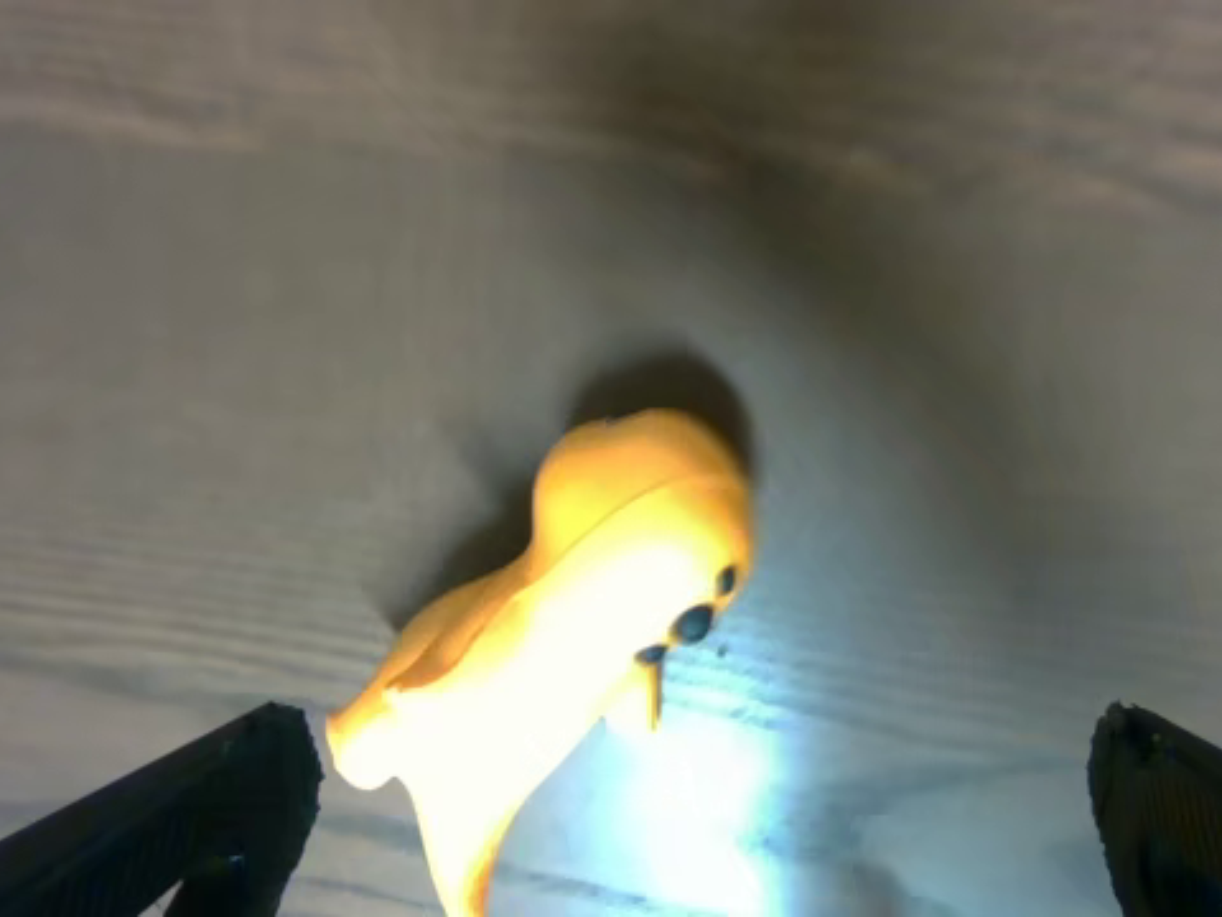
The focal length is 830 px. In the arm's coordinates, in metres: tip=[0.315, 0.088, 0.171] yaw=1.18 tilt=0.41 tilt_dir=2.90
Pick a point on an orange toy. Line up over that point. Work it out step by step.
Orange toy: at (525, 658)
Spot straight below the gripper: (717, 566)
Offset right in the image ≈ -0.049 m
Offset up in the image ≈ -0.025 m
Image right, in the arm's axes = (cos(yaw), sin(yaw)) = (cos(1.18), sin(1.18)) = (0.381, 0.925)
Image up, in the arm's axes = (-sin(yaw), cos(yaw)) = (-0.925, 0.381)
Move = offset right * image right + offset up * image up = -0.049 * (0.381, 0.925) + (-0.025) * (-0.925, 0.381) = (0.004, -0.055) m
Goal = tip + move = (0.315, 0.088) + (0.004, -0.055) = (0.319, 0.033) m
Distance to move = sqrt(0.004^2 + (-0.055)^2) = 0.055 m
Lined up before moving (within 0.02 m)? 0.055 >= 0.02, so no
